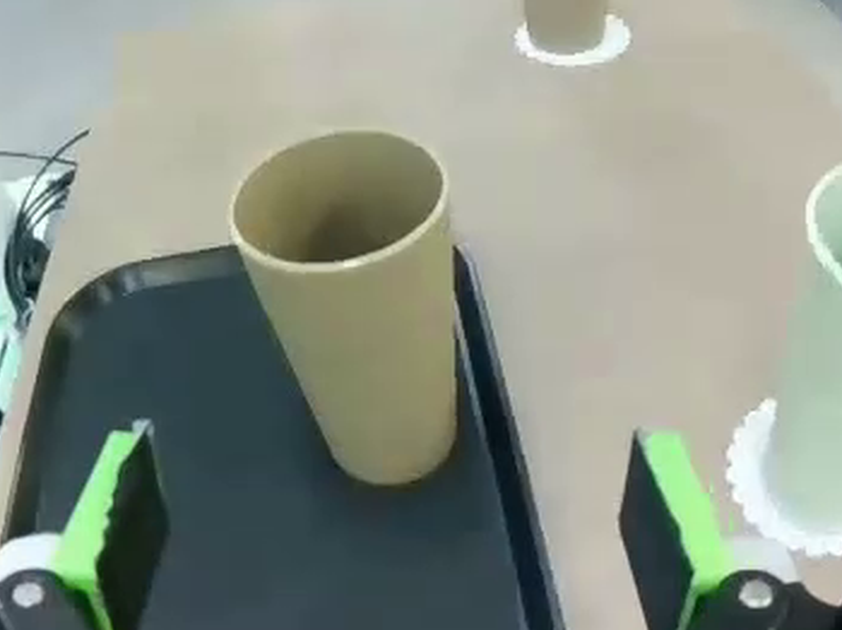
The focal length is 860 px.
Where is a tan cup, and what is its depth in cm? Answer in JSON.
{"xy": [340, 220], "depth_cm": 37.5}
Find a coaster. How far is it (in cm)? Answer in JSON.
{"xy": [619, 34], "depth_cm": 69.7}
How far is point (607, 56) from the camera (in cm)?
67.2
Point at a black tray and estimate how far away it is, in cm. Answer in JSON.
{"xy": [330, 599], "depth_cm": 36.3}
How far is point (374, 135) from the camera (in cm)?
35.6
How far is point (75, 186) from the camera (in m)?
0.660
